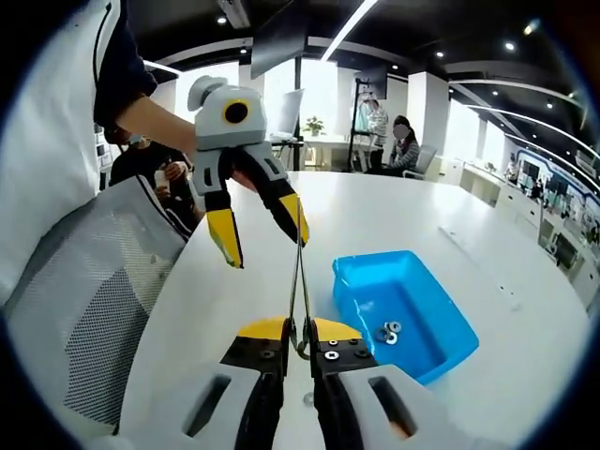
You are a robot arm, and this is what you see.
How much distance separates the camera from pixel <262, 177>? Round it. That's 19 cm.
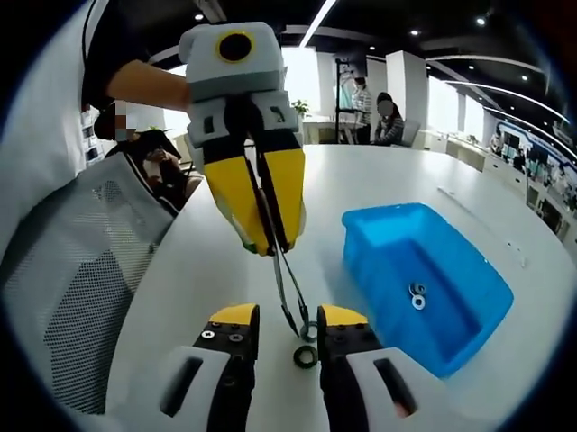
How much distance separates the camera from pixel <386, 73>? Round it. That's 289 cm.
